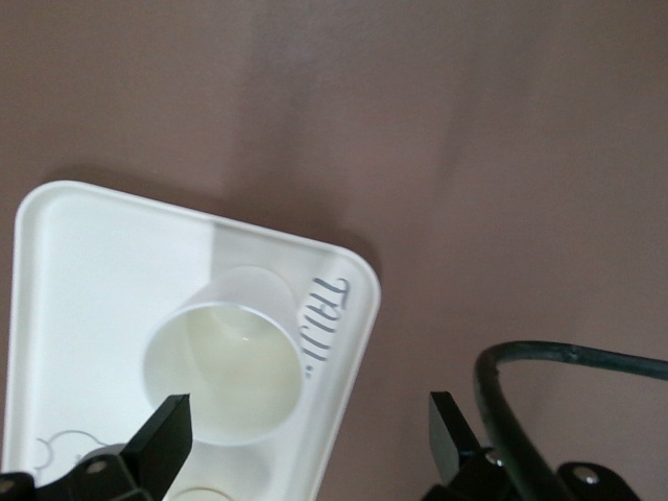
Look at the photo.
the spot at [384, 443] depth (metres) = 0.31
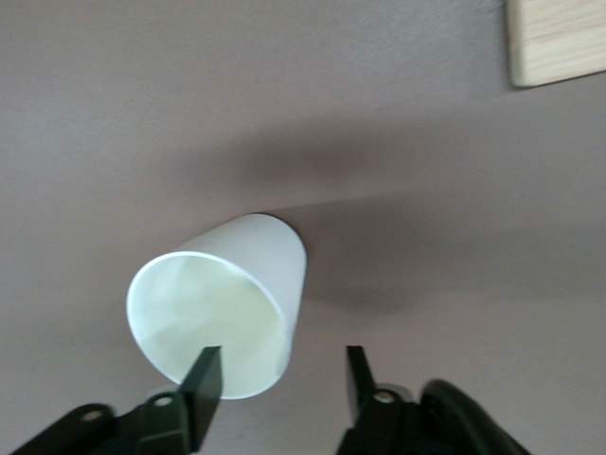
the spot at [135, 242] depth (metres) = 0.25
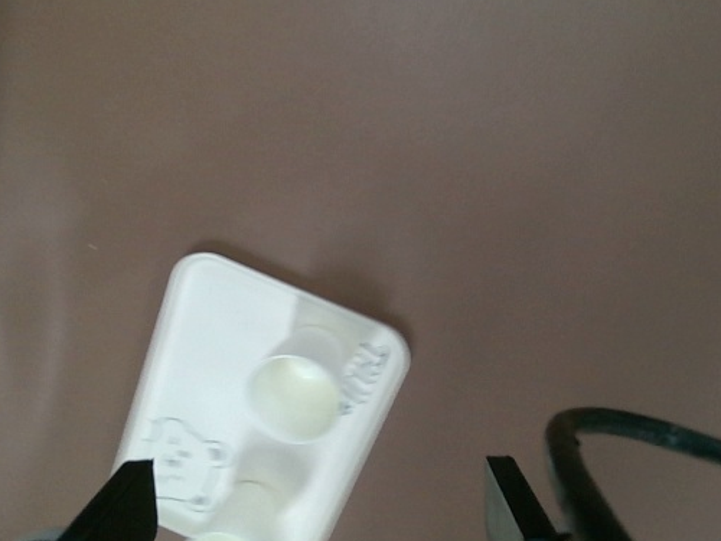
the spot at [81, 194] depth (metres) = 0.50
